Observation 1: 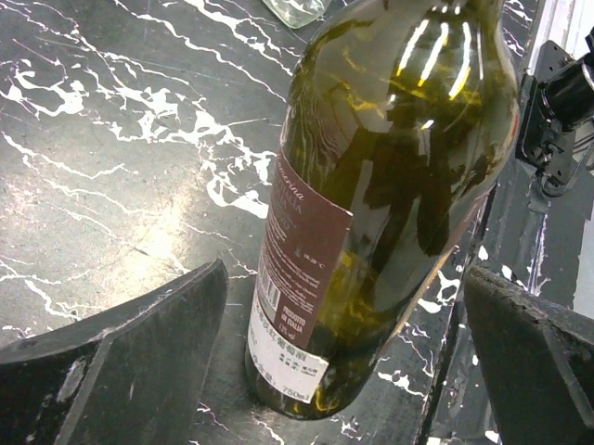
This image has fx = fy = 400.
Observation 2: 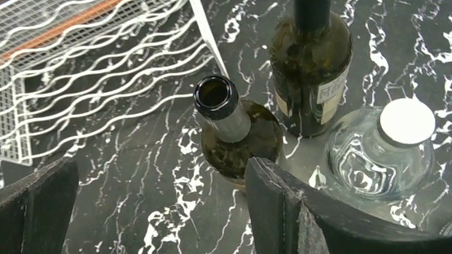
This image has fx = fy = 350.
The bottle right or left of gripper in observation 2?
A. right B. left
A

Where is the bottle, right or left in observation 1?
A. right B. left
A

